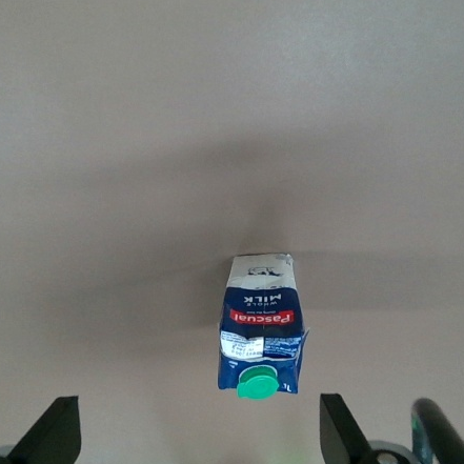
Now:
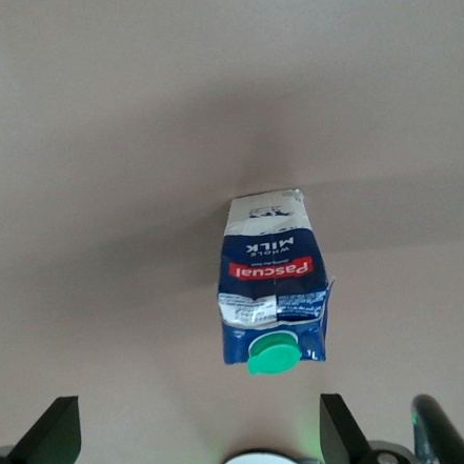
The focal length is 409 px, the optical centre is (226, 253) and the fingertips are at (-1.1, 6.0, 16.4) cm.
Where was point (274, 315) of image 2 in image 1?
[260, 351]
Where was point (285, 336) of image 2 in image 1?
[267, 370]
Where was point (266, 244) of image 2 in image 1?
[259, 297]
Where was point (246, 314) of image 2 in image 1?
[240, 348]
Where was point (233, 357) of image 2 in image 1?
[225, 383]
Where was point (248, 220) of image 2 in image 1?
[247, 276]
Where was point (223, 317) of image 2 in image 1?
[222, 349]
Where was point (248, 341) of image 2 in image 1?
[239, 370]
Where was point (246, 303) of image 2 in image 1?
[241, 340]
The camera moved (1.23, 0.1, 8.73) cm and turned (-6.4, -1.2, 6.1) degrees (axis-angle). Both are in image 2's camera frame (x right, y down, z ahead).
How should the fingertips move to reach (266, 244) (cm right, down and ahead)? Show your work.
In image 1: (259, 297)
Lens distortion: small
With the camera's turn undone = (259, 297) rotated by (6.4, 1.2, -6.1) degrees = (269, 247)
Shift in x = 269 − 266 = 3 px, too small to triangulate
Depth by eye ≈ 31.4 cm
Right of the camera = (x − centre x) × depth / focal length = (266 − 226) × 31.4 / 409 = 3.1 cm
Down from the camera = (y − centre y) × depth / focal length = (244 − 253) × 31.4 / 409 = -0.7 cm
From the fingertips = (right, down, depth) − fingertips = (3.1, -0.7, 31.4) − (-1.1, 6.0, 16.4) = (4.2, -6.7, 15.0) cm
Between the fingers? no
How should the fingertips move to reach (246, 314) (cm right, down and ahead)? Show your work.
In image 1: (240, 348)
Lens distortion: small
With the camera's turn undone = (240, 348) rotated by (6.4, 1.2, -6.1) degrees = (256, 299)
Shift in y = 299 − 314 = -15 px
Pixels from centre = 299 − 253 = 46 px
Depth = (focal length × move down − pixels from centre × move ahead) / shift = (409 × 0.1 − 46 × 8.73) / (-15) = (40.9 − 401.58) / (-15) = -360.68 / (-15) = 24.0 cm
Right of the camera = (x − centre x) × depth / focal length = (246 − 226) × 24.0 / 409 = 1.2 cm
Down from the camera = (y − centre y) × depth / focal length = (314 − 253) × 24.0 / 409 = 3.6 cm
From the fingertips = (right, down, depth) − fingertips = (1.2, 3.6, 24.0) − (-1.1, 6.0, 16.4) = (2.3, -2.4, 7.6) cm
Between the fingers? no
